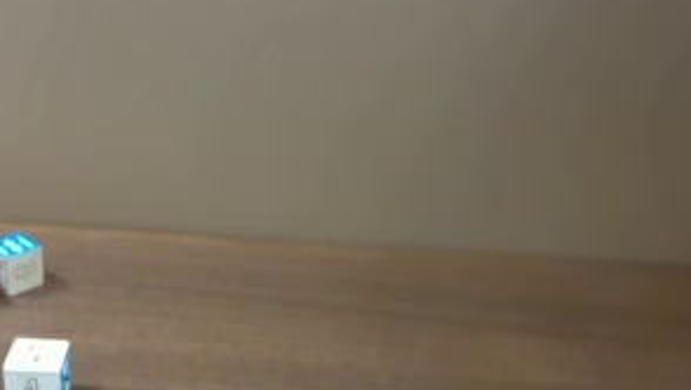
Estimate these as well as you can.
Say the depth of the spot at pixel (x=565, y=1). around 23.6 inches
Distance, the spot at pixel (x=250, y=233) to the spot at pixel (x=191, y=78)? around 5.5 inches
Estimate the camera's range to the spot at pixel (x=191, y=78). around 23.0 inches
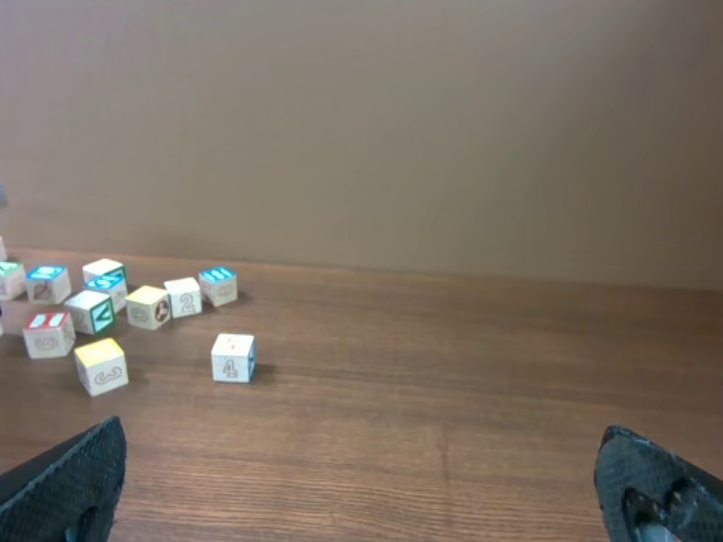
Say the depth of the spot at pixel (x=163, y=270). around 23.6 inches
Distance, the spot at pixel (x=512, y=258) to the spot at pixel (x=163, y=270)? around 17.4 inches
Estimate the camera's range to the spot at pixel (x=214, y=119). around 22.3 inches
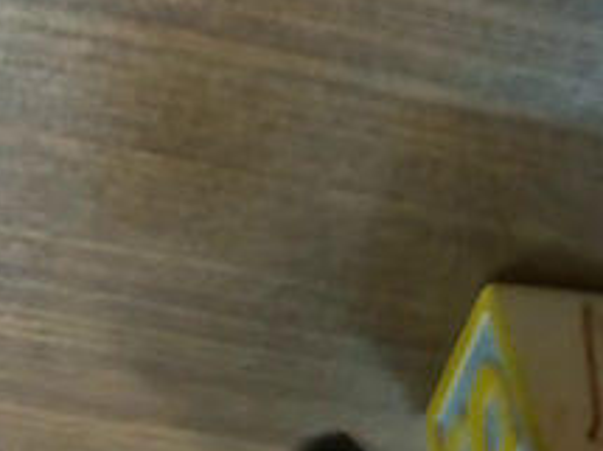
Say the depth of the spot at pixel (x=279, y=23). around 3.7 inches
Distance, the spot at pixel (x=542, y=275) to the spot at pixel (x=197, y=82)? around 2.0 inches
Estimate the camera's range to the spot at pixel (x=197, y=82). around 3.9 inches
